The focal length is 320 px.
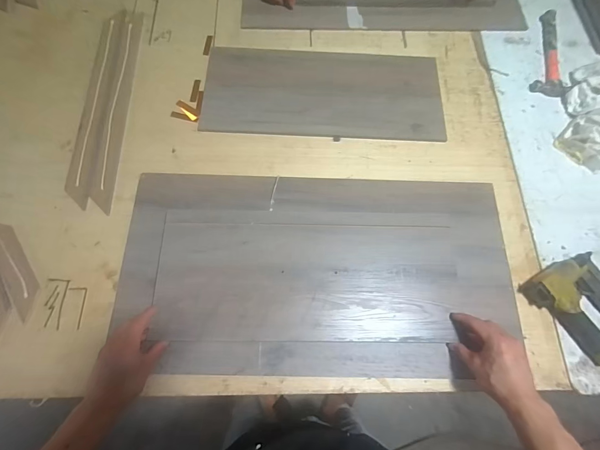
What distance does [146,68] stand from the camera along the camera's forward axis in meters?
0.740

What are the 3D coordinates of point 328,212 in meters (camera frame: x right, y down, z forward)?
(0.056, -0.023, 0.612)

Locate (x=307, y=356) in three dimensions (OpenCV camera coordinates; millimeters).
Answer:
(14, 225, 542)

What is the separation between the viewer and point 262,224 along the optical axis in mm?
593

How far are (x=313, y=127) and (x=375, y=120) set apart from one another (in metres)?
0.142

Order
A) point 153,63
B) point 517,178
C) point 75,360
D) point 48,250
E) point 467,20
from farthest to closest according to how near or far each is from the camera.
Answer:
point 467,20, point 153,63, point 517,178, point 48,250, point 75,360

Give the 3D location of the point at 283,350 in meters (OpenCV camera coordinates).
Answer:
(-0.028, 0.213, 0.540)

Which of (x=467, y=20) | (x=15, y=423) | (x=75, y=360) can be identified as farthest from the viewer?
(x=15, y=423)

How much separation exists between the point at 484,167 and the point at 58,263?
861mm

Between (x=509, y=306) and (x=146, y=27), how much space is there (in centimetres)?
100.8

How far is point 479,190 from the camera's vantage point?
2.150 feet

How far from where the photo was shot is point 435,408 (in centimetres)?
125.7

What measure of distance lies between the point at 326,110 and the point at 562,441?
680mm

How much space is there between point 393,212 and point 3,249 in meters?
0.726

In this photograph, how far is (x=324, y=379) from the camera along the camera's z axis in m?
0.534

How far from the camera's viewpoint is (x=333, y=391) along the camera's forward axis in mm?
529

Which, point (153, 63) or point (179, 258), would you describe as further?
point (153, 63)

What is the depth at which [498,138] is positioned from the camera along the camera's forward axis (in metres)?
0.717

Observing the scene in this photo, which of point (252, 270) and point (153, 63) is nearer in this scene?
point (252, 270)

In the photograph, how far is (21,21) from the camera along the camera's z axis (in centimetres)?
77.1

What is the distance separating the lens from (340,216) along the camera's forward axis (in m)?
0.609

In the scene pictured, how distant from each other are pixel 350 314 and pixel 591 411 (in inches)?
60.30

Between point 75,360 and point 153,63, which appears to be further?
point 153,63
